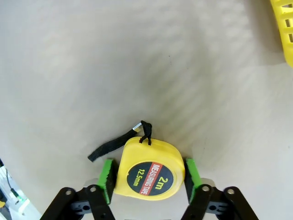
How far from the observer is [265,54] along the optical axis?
111mm

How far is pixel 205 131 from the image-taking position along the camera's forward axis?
138mm

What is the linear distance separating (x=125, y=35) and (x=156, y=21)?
0.03m

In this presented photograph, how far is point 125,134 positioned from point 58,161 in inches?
3.36

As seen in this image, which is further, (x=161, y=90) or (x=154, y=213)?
(x=154, y=213)

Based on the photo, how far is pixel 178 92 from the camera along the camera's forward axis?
12.7cm

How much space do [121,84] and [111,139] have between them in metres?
0.05

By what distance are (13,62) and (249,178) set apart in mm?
284

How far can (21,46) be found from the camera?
4.56 inches

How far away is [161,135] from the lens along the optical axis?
0.14 meters

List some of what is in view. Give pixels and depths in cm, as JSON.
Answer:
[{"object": "yellow tape measure", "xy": [151, 169], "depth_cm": 12.8}]

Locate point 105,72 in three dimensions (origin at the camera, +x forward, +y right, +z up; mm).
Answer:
(124, -32, 33)

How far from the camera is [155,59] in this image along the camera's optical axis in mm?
119

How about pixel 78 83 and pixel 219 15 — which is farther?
pixel 78 83

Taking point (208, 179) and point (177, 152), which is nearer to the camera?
point (208, 179)

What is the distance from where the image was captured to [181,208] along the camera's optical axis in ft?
0.57

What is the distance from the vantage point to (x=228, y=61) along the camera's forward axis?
11.6cm

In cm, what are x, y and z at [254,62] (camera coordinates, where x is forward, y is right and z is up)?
(11.5, 9.1, 4.3)
